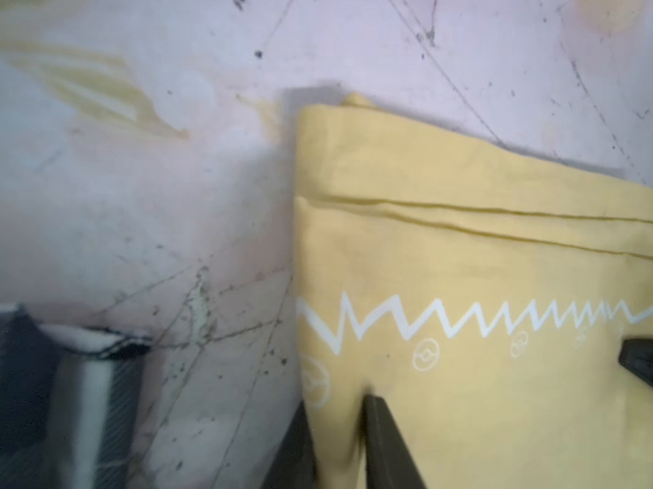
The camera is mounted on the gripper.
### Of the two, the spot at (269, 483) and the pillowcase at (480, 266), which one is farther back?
The pillowcase at (480, 266).

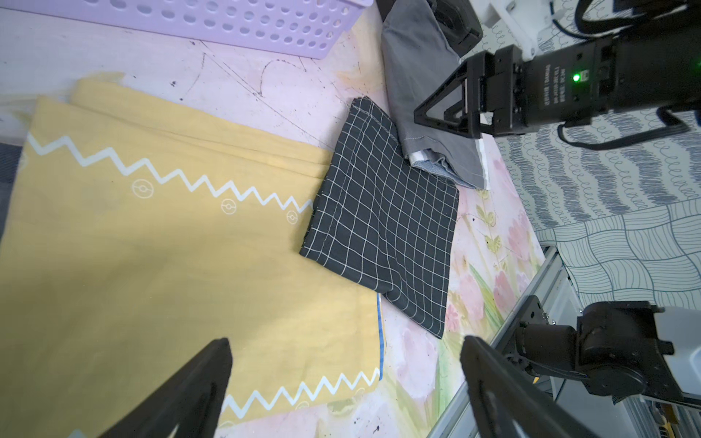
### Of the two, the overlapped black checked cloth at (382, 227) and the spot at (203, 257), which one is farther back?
The overlapped black checked cloth at (382, 227).

